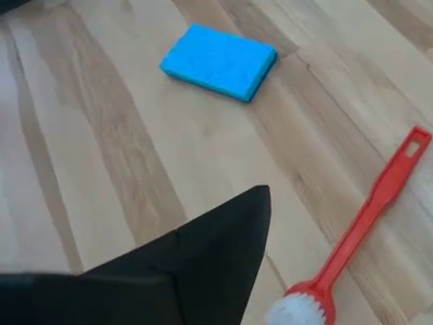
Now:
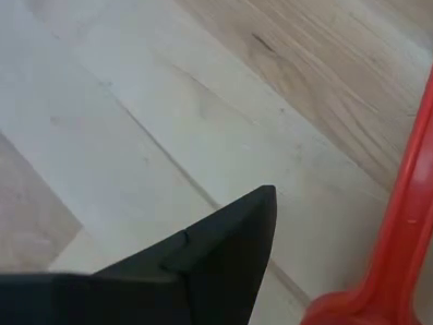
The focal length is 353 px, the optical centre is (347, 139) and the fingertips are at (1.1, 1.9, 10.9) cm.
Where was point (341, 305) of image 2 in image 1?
[303, 284]
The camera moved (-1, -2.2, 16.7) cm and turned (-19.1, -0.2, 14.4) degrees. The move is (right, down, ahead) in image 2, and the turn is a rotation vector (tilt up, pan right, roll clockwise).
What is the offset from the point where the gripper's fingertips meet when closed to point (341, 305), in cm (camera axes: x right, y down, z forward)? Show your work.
In image 1: (303, 284)
Lens distortion: small
Corrected for the turn = (303, 284) rotated by (19.1, 0.2, -14.4) degrees = (328, 166)
Shift in y = 166 - 305 = -139 px
Pixels from centre = 166 - 139 = 27 px
Depth = (focal length * move down - pixels from centre * move ahead) / shift = (353 * (-2.2) - 27 * 16.7) / (-139) = (-776.6 - 450.9) / (-139) = -1227.5 / (-139) = 8.8 cm
Right of the camera = (x - centre x) * depth / focal length = (341 - 347) * 8.8 / 353 = -0.1 cm
Down from the camera = (y - centre y) * depth / focal length = (305 - 139) * 8.8 / 353 = 4.1 cm
Offset = (right, down, depth) - fingertips = (-0.1, 4.1, 8.8) - (1.1, 1.9, 10.9) = (-1.2, 2.2, -2.1) cm
Is that point where the fingertips would close? maybe
